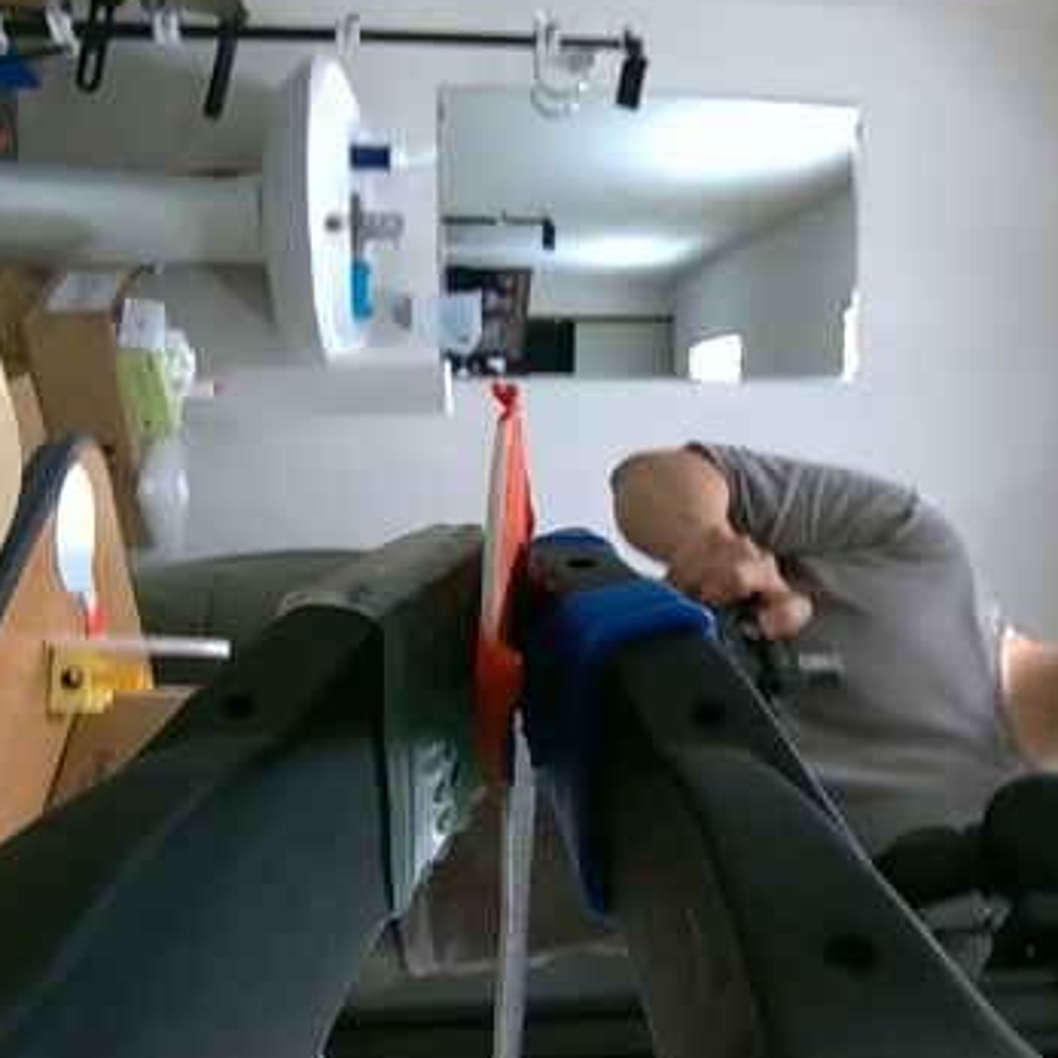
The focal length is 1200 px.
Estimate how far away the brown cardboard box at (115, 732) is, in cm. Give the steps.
Physical size ≈ 7.3 cm
Edge pixels: (60, 767), (184, 690)
Apparent size = √((184 - 60)² + (767 - 690)²) = 146 px
Depth = focal length · physical size / apparent size = 1200 · 7.3 / 146 = 60.0 cm
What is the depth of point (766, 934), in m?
0.06
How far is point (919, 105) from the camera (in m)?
2.47
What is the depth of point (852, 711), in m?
1.10
